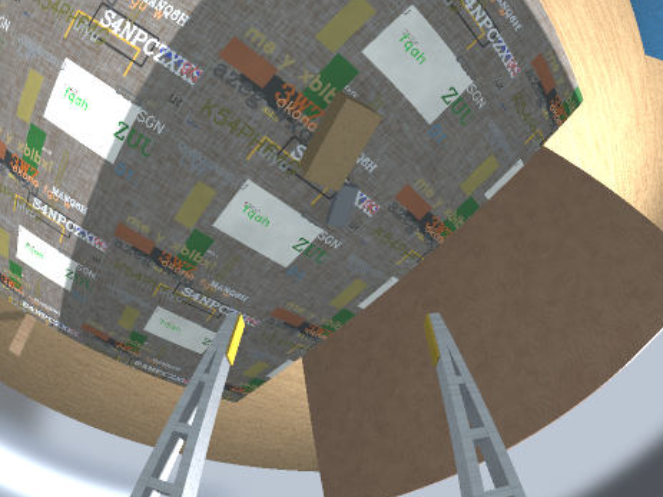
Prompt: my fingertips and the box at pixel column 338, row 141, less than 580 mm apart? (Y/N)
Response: Y.

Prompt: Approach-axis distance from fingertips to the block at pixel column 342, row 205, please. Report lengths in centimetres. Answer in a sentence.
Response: In the pointing direction, the distance still to close between the jaws and the block at pixel column 342, row 205 is 27.8 cm.

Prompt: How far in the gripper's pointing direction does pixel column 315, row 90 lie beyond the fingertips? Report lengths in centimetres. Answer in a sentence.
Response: Only counting the approach direction, pixel column 315, row 90 is forward of the fingertip plane by 27.6 cm.

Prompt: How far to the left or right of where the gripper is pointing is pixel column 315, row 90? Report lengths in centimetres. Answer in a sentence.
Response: With respect to the gripper tips, the lateral displacement of pixel column 315, row 90 is 2.5 cm to the left.

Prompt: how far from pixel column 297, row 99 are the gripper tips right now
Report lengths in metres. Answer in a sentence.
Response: Measured from the fingertips, pixel column 297, row 99 is 0.279 m away.

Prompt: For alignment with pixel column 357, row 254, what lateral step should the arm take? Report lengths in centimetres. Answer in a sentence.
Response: Laterally, pixel column 357, row 254 lies away from the gripper tips by 2.8 cm to the right.

